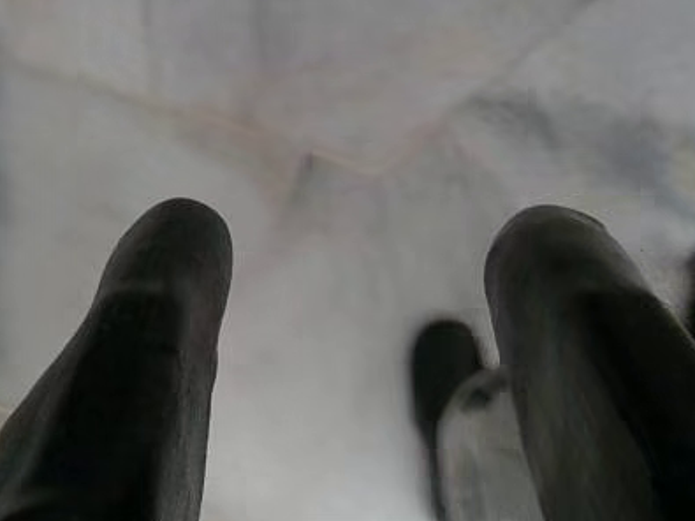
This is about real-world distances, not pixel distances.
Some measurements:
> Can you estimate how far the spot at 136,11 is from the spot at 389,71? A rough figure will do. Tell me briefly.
About 23 cm apart.
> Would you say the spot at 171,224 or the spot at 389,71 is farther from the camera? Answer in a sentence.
I'd go with the spot at 389,71.
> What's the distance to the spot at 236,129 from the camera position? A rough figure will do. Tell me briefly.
Estimated at 64 cm.
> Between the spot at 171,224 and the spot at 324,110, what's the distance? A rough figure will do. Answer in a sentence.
That's roughly 56 cm.
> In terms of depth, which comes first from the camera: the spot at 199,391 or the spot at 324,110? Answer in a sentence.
It looks like the spot at 199,391 is nearer.
